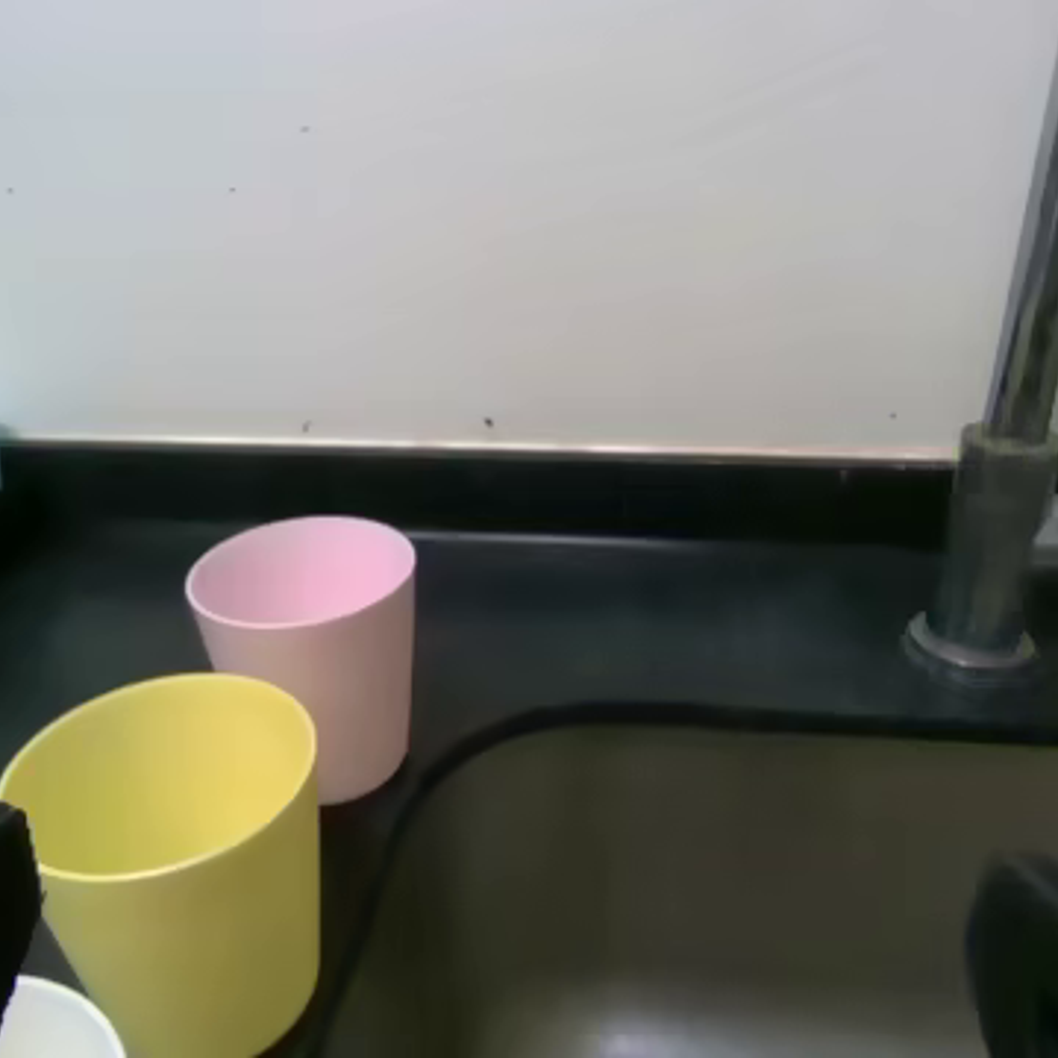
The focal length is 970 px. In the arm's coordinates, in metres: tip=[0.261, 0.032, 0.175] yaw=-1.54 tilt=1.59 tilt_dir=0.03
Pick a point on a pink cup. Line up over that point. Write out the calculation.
Pink cup: pixel (301, 589)
Going straight down, the gripper lands: below the picture
Gap right in the picture ≈ -0.085 m
Gap up in the picture ≈ 0.231 m
Picture right, in the arm's axes = (cos(yaw), sin(yaw)) = (cos(-1.54), sin(-1.54)) = (0.031, -1.000)
Picture up, in the arm's axes = (-sin(yaw), cos(yaw)) = (1.000, 0.031)
Move = gap right × picture right + gap up × picture up = -0.085 × (0.031, -1.000) + 0.231 × (1.000, 0.031) = (0.228, 0.092) m
Goal = tip + move = (0.261, 0.032) + (0.228, 0.092) = (0.489, 0.124) m
Length of the move = √(0.228² + 0.092²) = 0.246 m
Lined up before the move (within 0.02 m)? 0.246 ≥ 0.02, so no
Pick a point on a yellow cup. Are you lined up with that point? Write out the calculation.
Yellow cup: pixel (163, 783)
Going straight down, the gripper lands: below the picture
Gap right in the picture ≈ -0.107 m
Gap up in the picture ≈ 0.136 m
Picture right, in the arm's axes = (cos(yaw), sin(yaw)) = (cos(-1.54), sin(-1.54)) = (0.031, -1.000)
Picture up, in the arm's axes = (-sin(yaw), cos(yaw)) = (1.000, 0.031)
Move = gap right × picture right + gap up × picture up = -0.107 × (0.031, -1.000) + 0.136 × (1.000, 0.031) = (0.133, 0.111) m
Goal = tip + move = (0.261, 0.032) + (0.133, 0.111) = (0.394, 0.143) m
Length of the move = √(0.133² + 0.111²) = 0.173 m
Lined up (within 0.02 m)? 0.173 ≥ 0.02, so no
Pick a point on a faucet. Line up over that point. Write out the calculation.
Faucet: pixel (965, 642)
Going straight down, the gripper lands: below the picture
Gap right in the picture ≈ 0.173 m
Gap up in the picture ≈ 0.255 m
Picture right, in the arm's axes = (cos(yaw), sin(yaw)) = (cos(-1.54), sin(-1.54)) = (0.031, -1.000)
Picture up, in the arm's axes = (-sin(yaw), cos(yaw)) = (1.000, 0.031)
Move = gap right × picture right + gap up × picture up = 0.173 × (0.031, -1.000) + 0.255 × (1.000, 0.031) = (0.260, -0.165) m
Goal = tip + move = (0.261, 0.032) + (0.260, -0.165) = (0.521, -0.133) m
Length of the move = √(0.260² + (-0.165)²) = 0.308 m
Lined up before the move (within 0.02 m)? 0.308 ≥ 0.02, so no
